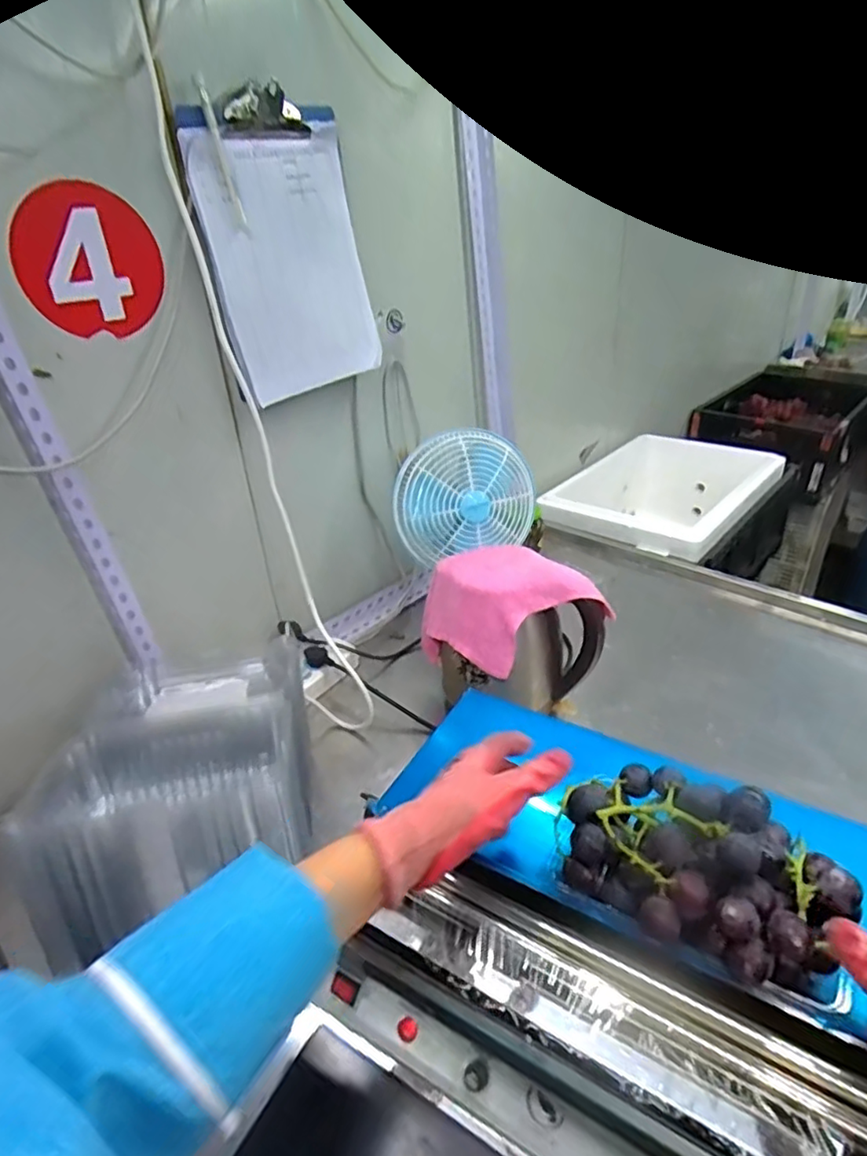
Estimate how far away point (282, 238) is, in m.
0.726
